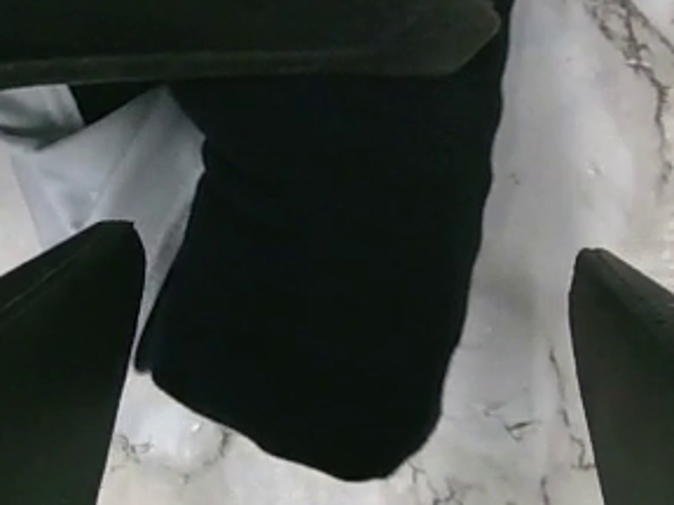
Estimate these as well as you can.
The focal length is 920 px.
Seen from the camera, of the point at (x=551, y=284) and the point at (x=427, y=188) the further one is the point at (x=551, y=284).
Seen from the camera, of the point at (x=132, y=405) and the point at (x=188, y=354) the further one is the point at (x=132, y=405).
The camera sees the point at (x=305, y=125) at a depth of fifteen centimetres.
